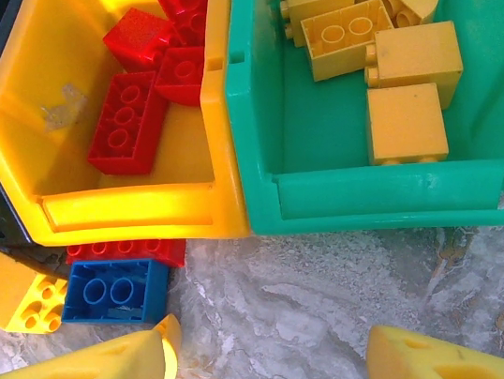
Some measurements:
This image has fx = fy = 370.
Question: Horizontally speaking, is the yellow brick located at column 407, row 131 between the red lego located at column 134, row 109 and the right edge of the image?
Answer: yes

Question: Does moving the red lego located at column 134, row 109 rightward, as the camera sees it, eat into the gap between it and the yellow brick located at column 407, row 131?
Answer: yes

